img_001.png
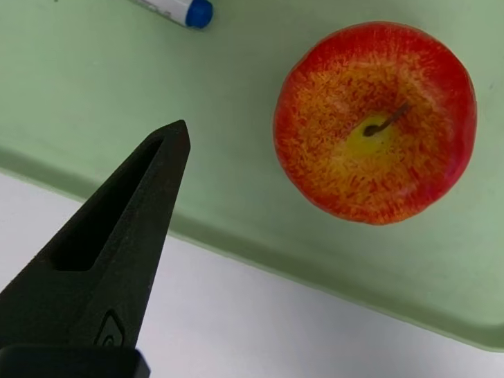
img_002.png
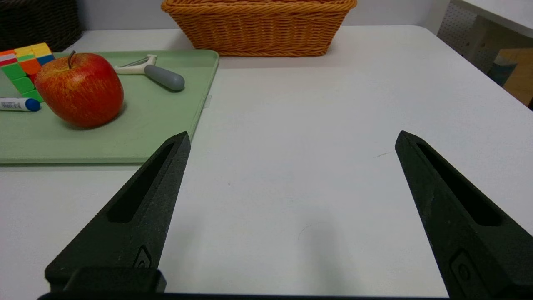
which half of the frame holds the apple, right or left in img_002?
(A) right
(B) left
B
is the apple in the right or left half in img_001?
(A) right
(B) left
A
